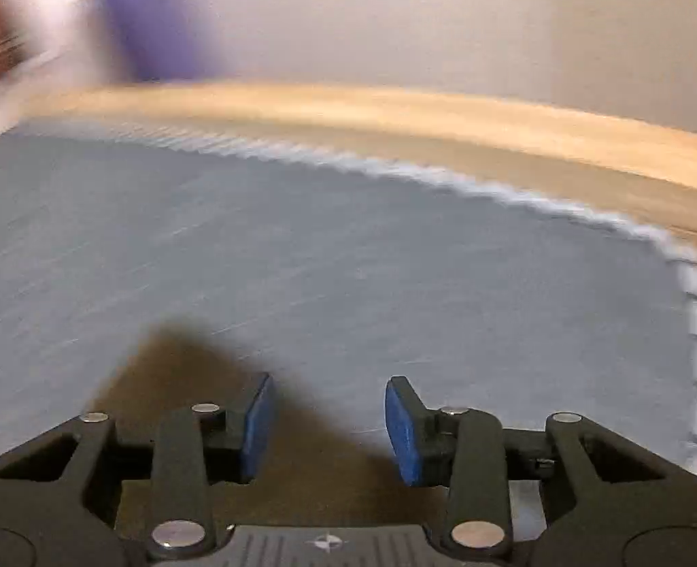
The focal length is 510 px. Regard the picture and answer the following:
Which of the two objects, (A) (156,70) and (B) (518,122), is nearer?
(B) (518,122)

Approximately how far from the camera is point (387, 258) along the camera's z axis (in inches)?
15.26

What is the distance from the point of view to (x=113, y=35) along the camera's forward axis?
93.7 cm

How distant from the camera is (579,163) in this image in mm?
395

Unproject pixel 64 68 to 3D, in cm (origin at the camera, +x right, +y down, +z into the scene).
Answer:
(-79.4, -60.1, 117.8)

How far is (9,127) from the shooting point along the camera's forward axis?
1053mm

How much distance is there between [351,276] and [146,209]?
27.4cm

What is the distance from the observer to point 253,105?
578mm

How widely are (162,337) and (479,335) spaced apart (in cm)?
23.4

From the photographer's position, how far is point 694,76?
525 mm

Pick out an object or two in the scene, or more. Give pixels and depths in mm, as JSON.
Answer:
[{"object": "pants", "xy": [171, 376], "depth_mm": 343}, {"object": "cover", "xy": [334, 254], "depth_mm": 404}, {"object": "purple box", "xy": [158, 15], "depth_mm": 964}]

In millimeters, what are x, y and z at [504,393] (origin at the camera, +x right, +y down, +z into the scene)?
(91, 64, 283)

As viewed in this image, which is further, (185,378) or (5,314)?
(5,314)

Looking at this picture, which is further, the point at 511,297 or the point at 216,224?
the point at 216,224

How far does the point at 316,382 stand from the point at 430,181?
0.714ft

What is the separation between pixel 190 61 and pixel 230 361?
0.96 metres

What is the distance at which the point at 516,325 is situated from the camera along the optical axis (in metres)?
0.32

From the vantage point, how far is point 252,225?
45.5 centimetres
